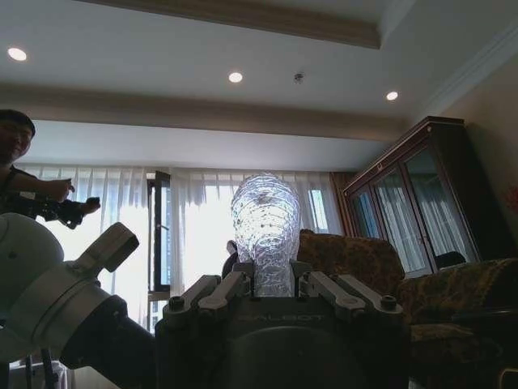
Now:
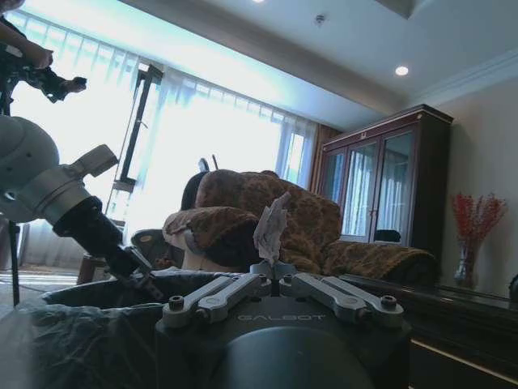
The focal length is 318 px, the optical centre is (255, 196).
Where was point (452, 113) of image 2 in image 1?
[459, 116]
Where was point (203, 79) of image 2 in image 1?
[208, 167]
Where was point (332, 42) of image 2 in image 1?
[316, 93]
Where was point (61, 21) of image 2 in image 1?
[70, 160]
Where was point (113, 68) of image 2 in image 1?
[123, 186]
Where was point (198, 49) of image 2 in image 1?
[196, 141]
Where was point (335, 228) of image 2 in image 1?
[396, 266]
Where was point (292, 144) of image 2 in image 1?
[312, 200]
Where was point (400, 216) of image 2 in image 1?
[455, 233]
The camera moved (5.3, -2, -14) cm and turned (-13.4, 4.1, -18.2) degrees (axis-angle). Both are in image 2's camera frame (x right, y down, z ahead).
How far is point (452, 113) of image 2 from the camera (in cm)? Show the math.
Same point in image 1: (459, 116)
Lens distortion: small
Corrected for the turn = (459, 116) rotated by (13.4, -4.1, 18.2) degrees = (467, 106)
Disparity in x = 467 - 452 = 15 px
Pixels from centre = 467 - 255 = 212 px
Depth = (focal length * move right - pixels from centre * move ahead) / disparity = (318 * 5.3 - 212 * (-14)) / 15 = (1685.4 - (-2968)) / 15 = 4653.4 / 15 = 310.2 cm
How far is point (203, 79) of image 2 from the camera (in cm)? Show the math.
Same point in image 1: (208, 167)
Lens distortion: small
Corrected for the turn = (208, 167) rotated by (13.4, -4.1, 18.2) degrees = (206, 71)
Disparity in y = 71 - 79 = -8 px, too small to triangulate
Depth ~ 377.9 cm
